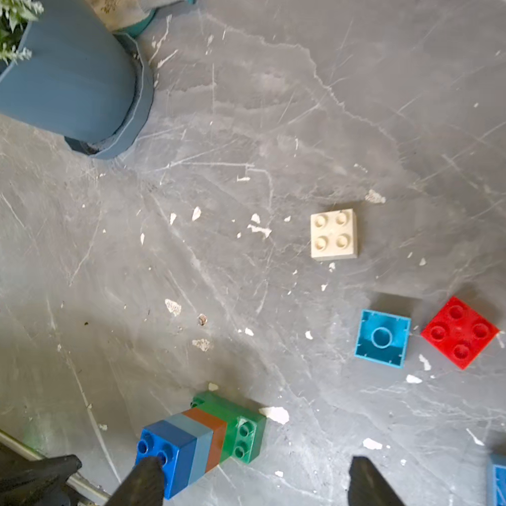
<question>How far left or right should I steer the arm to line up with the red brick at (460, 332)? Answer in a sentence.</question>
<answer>The left-right offset of the red brick at (460, 332) with respect to the end effector is 13.3 cm right.</answer>
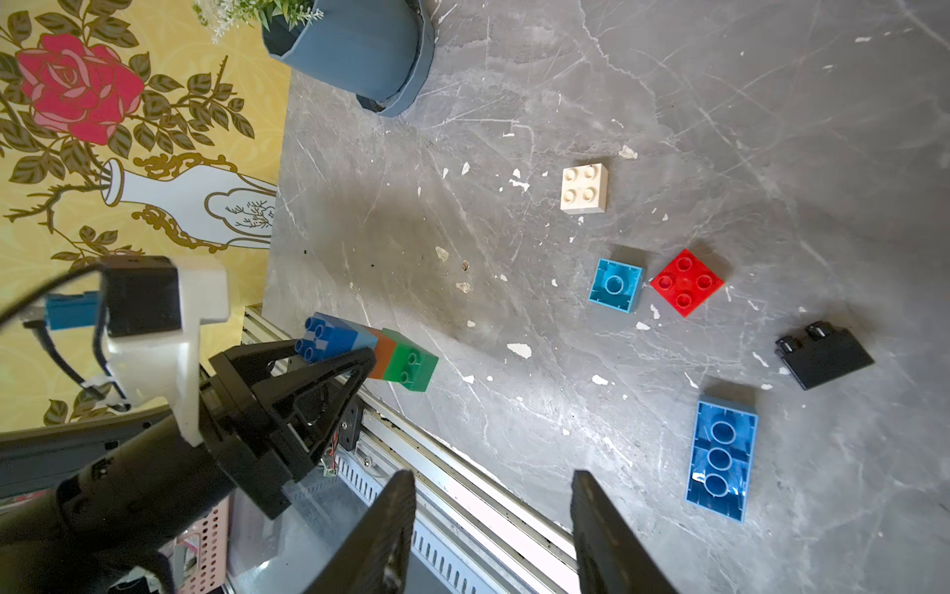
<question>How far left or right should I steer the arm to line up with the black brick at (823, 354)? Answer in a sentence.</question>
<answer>The left-right offset of the black brick at (823, 354) with respect to the end effector is 18.0 cm right.</answer>
